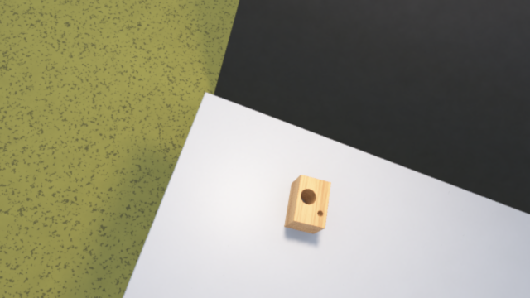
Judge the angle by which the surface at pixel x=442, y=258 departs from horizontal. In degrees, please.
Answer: 0 degrees
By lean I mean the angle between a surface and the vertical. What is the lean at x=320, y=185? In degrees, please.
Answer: 90 degrees
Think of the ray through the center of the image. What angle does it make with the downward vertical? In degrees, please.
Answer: 25 degrees
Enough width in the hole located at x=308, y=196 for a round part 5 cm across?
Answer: no
